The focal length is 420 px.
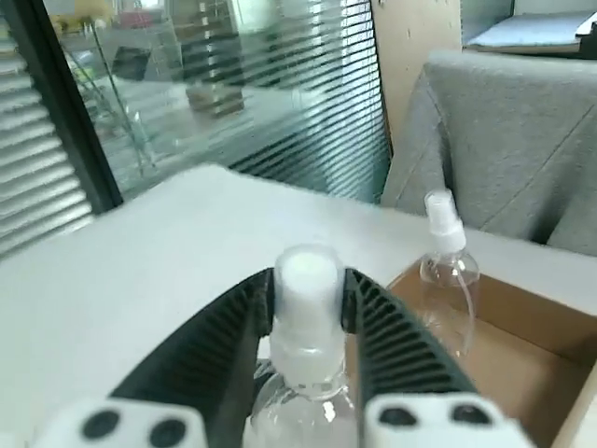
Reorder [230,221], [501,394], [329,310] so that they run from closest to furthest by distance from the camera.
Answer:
[329,310], [501,394], [230,221]

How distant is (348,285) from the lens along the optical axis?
0.408 ft

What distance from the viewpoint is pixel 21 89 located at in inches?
25.32

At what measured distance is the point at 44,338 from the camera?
0.44 meters

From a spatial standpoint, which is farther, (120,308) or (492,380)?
(120,308)

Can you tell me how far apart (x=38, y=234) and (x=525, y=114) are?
0.74 meters

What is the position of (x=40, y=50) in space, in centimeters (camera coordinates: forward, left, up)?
(63.2, 40.1, 26.1)

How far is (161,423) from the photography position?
0.07 meters

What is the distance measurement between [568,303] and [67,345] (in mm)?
498

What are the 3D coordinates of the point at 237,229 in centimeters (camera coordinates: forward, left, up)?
(59.9, 9.9, -0.7)

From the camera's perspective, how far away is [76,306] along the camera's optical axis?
0.48 meters

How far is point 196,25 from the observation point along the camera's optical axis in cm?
87.0

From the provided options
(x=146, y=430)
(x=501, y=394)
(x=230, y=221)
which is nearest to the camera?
(x=146, y=430)

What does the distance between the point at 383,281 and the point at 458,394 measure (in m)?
0.39

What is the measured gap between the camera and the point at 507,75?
413mm

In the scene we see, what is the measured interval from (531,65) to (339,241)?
282 millimetres

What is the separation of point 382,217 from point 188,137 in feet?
1.77

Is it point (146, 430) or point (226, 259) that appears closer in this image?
point (146, 430)

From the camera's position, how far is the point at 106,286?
513mm

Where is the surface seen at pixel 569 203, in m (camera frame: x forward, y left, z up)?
(0.435, -0.270, 0.022)

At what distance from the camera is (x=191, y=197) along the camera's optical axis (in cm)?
70.7

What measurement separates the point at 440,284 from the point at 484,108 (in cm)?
22.1

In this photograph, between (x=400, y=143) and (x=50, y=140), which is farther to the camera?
(x=50, y=140)
